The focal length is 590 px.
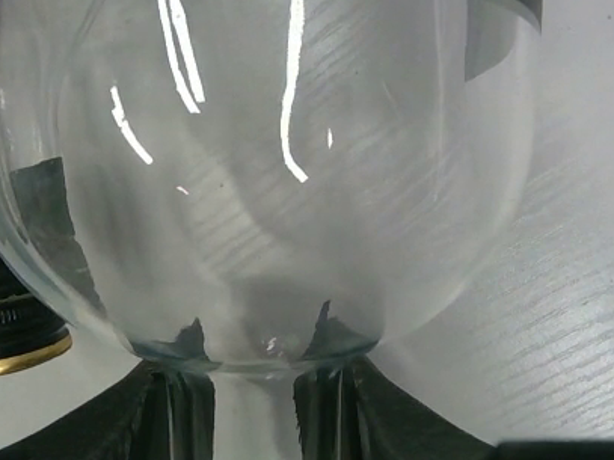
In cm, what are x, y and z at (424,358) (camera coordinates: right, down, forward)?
(3.2, 3.5, 16.0)

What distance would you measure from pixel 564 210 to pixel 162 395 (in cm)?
10.6

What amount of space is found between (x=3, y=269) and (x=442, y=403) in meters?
0.117

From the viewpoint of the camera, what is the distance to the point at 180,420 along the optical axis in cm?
11.5

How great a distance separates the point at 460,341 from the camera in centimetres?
15.7

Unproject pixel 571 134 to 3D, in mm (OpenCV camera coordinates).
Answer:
(64, -23, 147)

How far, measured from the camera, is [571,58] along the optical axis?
14.5cm

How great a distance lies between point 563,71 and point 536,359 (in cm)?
7.2

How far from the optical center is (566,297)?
5.94 inches

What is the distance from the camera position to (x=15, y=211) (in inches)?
5.24

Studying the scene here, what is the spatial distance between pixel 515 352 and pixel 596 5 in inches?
3.40

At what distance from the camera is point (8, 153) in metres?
0.134

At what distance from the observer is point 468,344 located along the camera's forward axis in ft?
0.515

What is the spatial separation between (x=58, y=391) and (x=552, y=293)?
0.492 ft

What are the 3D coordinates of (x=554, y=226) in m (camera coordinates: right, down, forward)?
(0.062, -0.001, 0.150)

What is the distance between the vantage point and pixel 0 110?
136 mm

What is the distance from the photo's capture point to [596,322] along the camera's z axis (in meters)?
0.150
